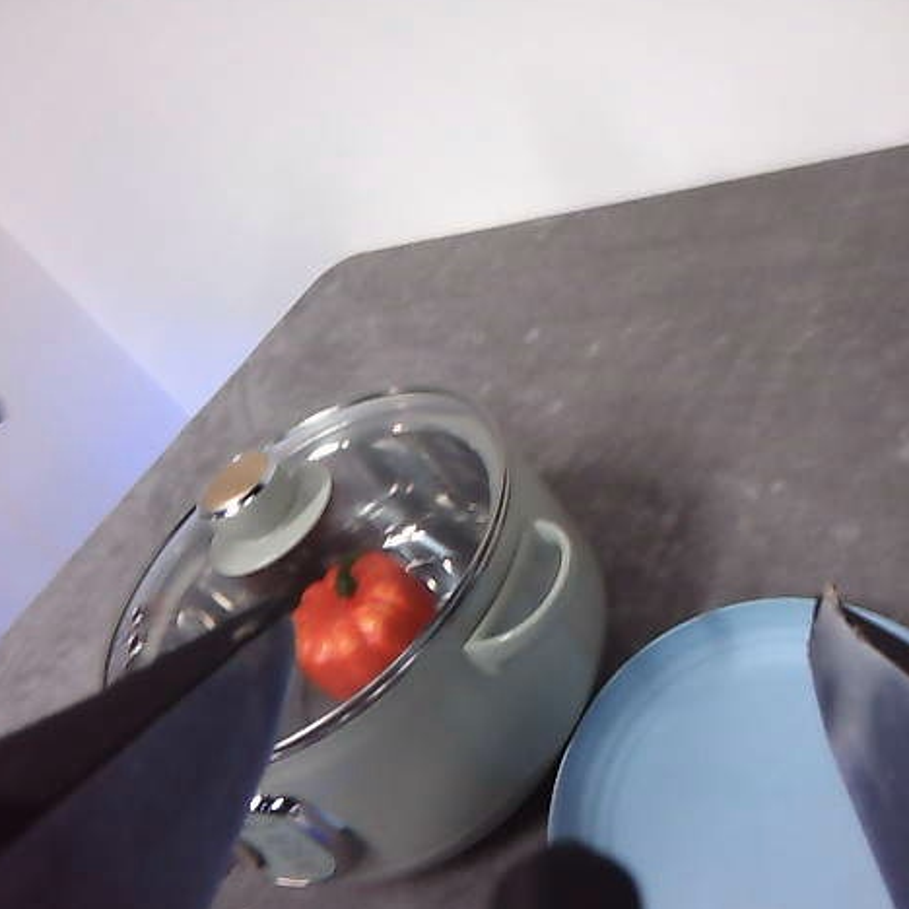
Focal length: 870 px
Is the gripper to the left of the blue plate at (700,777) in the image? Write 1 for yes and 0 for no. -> 1
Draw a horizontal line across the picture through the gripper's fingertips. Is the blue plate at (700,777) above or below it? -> below
